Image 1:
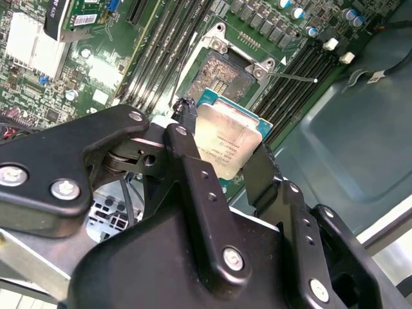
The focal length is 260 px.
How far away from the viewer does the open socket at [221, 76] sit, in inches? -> about 9.5 inches
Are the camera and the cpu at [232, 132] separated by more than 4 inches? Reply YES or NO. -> YES
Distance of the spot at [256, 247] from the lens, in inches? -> about 3.2 inches
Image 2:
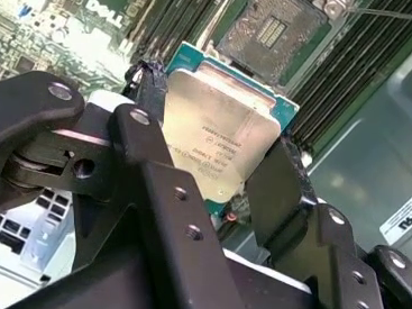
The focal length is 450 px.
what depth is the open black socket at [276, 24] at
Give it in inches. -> about 12.0 inches
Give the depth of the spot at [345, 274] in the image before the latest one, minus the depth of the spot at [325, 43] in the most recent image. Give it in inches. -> -8.4 inches
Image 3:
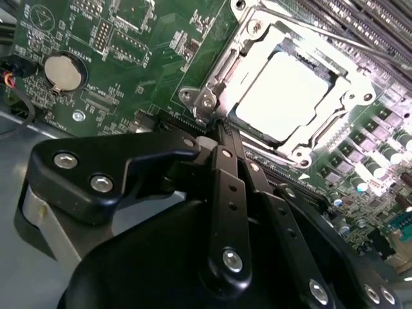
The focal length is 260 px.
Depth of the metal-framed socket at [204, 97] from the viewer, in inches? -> about 5.9 inches
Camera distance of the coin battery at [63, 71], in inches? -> about 5.6 inches
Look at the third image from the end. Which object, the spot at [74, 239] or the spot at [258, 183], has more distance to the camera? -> the spot at [258, 183]
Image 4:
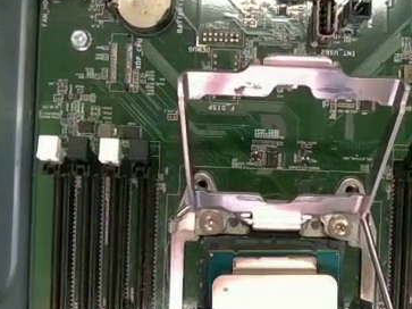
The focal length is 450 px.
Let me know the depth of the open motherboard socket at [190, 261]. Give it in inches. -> about 6.6 inches
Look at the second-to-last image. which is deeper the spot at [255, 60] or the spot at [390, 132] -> the spot at [390, 132]
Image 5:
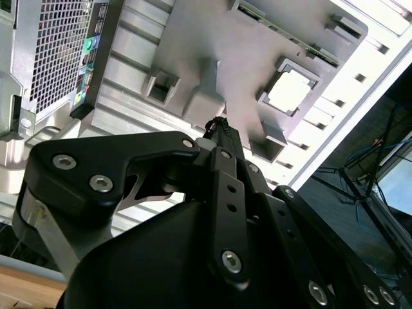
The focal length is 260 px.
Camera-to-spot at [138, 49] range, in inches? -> about 12.8 inches
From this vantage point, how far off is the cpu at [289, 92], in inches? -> about 12.8 inches
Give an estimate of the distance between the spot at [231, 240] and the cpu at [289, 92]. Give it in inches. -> about 11.4 inches
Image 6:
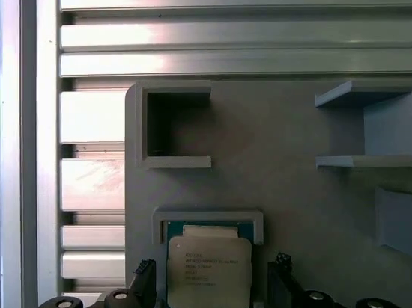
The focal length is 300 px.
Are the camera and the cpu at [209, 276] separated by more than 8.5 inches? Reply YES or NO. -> NO
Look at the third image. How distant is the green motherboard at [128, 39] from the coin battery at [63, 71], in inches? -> about 1.6 inches
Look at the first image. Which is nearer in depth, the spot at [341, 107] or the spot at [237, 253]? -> the spot at [237, 253]
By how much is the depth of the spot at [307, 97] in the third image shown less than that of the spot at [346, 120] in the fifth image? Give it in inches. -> 8.6 inches
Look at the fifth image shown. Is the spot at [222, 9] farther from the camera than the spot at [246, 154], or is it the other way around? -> the spot at [246, 154]
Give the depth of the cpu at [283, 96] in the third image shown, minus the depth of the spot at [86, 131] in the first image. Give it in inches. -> 2.4 inches
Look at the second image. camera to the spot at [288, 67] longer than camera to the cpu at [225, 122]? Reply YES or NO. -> YES
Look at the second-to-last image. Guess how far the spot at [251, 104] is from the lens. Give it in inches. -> about 13.9 inches
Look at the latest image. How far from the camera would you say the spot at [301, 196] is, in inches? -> about 6.6 inches
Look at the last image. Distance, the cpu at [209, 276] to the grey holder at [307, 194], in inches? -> about 2.7 inches
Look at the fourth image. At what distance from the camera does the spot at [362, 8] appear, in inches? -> about 6.1 inches
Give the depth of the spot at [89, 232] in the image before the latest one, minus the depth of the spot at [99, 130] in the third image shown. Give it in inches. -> -3.7 inches
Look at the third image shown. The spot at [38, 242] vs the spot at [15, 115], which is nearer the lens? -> the spot at [38, 242]
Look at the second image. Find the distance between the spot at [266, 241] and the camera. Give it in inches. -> about 5.4 inches
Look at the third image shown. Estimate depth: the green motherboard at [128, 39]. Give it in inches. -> about 5.4 inches
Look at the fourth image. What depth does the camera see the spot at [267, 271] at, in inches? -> about 6.1 inches
